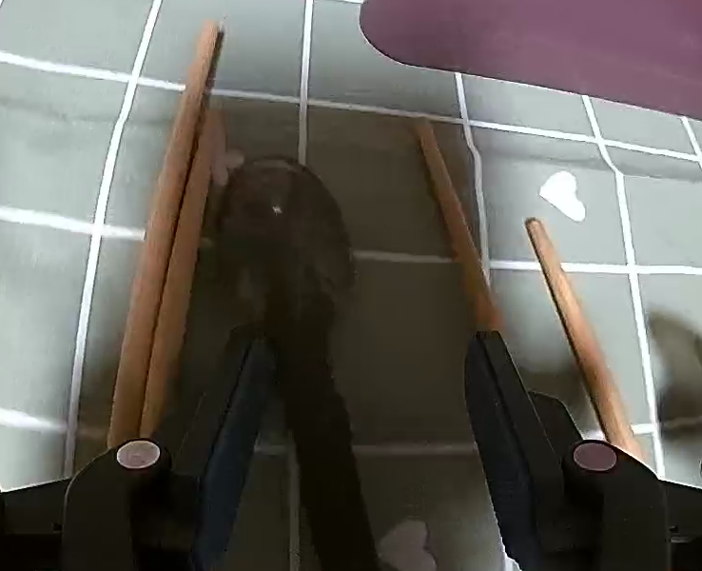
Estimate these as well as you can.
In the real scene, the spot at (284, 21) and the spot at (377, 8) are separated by 1.2 inches, point to point.
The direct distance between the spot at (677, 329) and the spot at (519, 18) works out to 4.2 inches.
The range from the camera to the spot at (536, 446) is 3.4 inches.
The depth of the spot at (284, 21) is 6.7 inches.
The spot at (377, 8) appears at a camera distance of 6.4 inches.
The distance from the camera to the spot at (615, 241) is 6.5 inches.
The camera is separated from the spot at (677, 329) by 6.3 inches.
